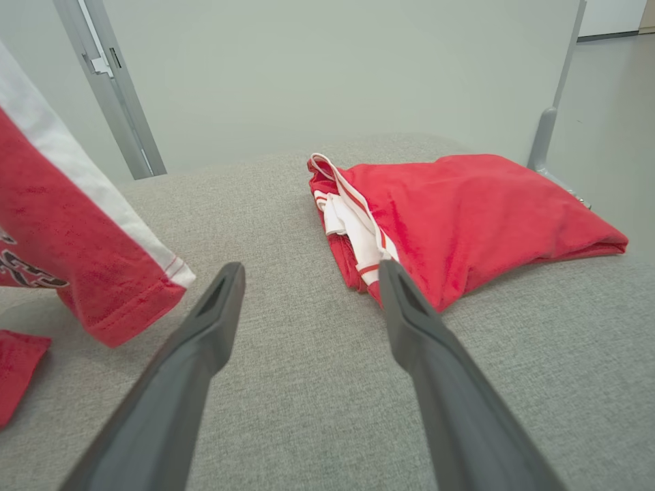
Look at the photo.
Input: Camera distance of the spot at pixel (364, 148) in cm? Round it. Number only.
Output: 44
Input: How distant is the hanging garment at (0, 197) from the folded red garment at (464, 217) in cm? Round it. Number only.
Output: 26
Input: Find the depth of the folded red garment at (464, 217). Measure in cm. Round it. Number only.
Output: 25
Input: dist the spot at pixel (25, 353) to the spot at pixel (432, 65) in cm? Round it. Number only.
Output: 83
